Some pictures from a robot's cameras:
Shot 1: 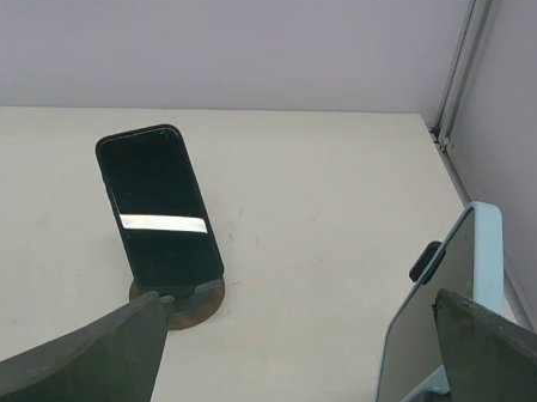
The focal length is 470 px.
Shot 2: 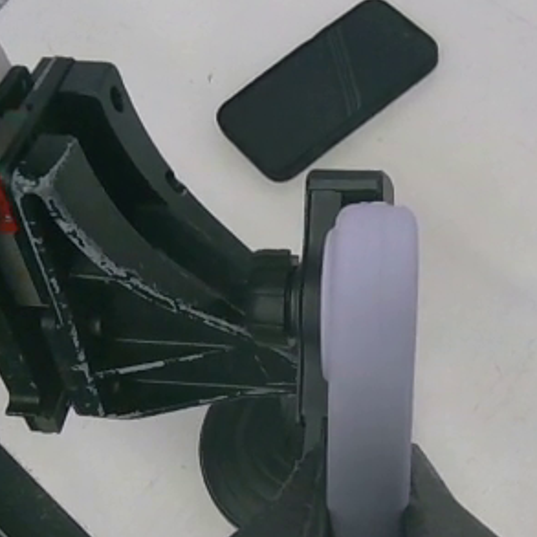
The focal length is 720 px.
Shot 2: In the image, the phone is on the right.
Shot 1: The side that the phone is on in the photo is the left.
